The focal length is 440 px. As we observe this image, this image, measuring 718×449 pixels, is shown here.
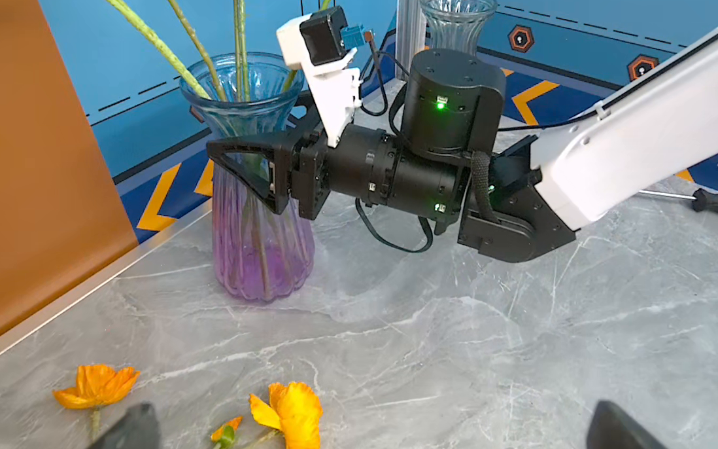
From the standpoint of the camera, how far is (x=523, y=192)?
0.309m

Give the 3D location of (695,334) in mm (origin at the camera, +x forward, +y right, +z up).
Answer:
(448, 344, -102)

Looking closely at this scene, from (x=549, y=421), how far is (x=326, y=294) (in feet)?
0.785

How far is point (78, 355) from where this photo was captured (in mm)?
446

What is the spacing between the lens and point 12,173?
42.9 centimetres

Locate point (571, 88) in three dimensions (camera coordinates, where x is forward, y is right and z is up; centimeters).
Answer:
(72.0, 36.5, 22.0)

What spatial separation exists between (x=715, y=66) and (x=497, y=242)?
0.166 meters

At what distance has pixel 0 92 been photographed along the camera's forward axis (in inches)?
15.45

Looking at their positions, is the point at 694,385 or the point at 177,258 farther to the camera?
the point at 177,258

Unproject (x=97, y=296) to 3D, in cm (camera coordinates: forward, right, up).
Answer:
(49.3, -28.0, -6.9)

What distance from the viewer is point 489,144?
0.307m

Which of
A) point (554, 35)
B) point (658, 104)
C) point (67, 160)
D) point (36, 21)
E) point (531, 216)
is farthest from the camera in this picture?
point (554, 35)

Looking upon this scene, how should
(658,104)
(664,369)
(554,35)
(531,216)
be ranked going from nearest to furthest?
(658,104)
(531,216)
(664,369)
(554,35)

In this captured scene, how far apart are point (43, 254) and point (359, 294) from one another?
0.339 m

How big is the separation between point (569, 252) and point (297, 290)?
32.5 centimetres

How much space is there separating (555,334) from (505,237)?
183 millimetres

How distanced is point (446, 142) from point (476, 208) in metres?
0.054

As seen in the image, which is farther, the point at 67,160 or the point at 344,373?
the point at 67,160

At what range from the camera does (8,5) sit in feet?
1.203

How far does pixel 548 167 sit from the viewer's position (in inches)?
11.64

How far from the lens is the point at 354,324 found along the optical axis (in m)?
0.463

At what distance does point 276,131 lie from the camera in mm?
376

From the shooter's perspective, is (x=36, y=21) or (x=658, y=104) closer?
(x=658, y=104)
